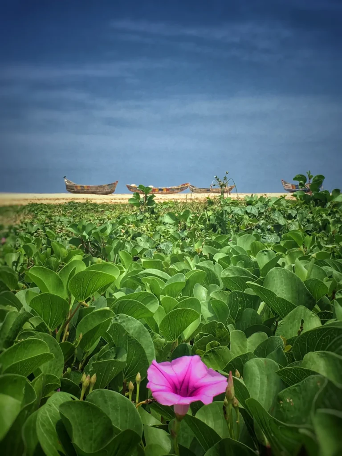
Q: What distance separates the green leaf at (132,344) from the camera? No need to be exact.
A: About 579 mm
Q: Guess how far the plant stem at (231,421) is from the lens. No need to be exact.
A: About 496 mm
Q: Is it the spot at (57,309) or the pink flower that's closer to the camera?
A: The pink flower
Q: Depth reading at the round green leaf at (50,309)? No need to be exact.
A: About 645 mm
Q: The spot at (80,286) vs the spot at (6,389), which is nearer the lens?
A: The spot at (6,389)
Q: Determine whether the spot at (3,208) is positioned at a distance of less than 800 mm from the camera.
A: Yes
